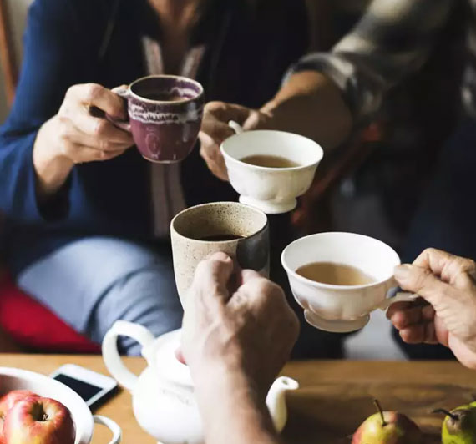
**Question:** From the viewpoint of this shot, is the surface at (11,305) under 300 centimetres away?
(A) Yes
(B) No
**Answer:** A

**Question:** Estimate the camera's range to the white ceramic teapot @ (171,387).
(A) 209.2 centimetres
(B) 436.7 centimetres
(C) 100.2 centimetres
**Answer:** C

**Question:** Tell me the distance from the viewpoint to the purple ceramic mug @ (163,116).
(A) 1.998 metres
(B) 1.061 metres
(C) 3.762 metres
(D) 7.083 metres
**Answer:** B

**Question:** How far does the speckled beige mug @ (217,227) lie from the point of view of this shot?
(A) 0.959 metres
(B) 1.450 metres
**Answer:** A

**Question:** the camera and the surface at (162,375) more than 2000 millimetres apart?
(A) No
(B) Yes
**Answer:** A

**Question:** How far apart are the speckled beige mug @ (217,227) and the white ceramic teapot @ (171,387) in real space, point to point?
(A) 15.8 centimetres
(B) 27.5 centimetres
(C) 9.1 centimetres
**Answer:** A

